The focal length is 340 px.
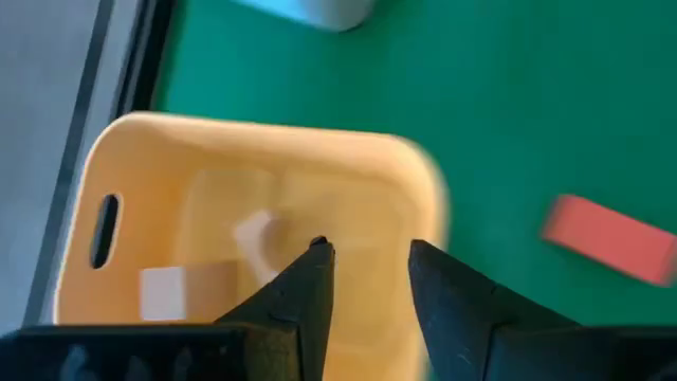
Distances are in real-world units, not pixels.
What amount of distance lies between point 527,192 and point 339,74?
0.155 metres

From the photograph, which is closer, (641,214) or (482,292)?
(482,292)

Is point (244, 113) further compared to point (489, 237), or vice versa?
point (244, 113)

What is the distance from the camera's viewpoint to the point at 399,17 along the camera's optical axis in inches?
9.95

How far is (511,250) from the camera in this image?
21.9cm

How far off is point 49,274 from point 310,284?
1.725 metres

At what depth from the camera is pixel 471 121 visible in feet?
0.766

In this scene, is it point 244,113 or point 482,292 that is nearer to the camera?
point 482,292

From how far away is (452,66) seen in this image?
0.241m

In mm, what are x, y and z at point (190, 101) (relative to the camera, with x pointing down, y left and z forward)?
(-77, 125, 283)

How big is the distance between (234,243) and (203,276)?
0.045m

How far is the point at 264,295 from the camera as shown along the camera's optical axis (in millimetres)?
68

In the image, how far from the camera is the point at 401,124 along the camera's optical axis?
9.59 inches

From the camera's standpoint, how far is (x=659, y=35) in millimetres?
215

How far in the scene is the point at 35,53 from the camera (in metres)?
1.475

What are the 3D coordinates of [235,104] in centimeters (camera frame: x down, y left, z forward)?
(-7.1, 8.5, 27.3)

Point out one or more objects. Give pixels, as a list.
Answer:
- orange bin (251, 209)

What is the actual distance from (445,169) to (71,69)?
1.770m
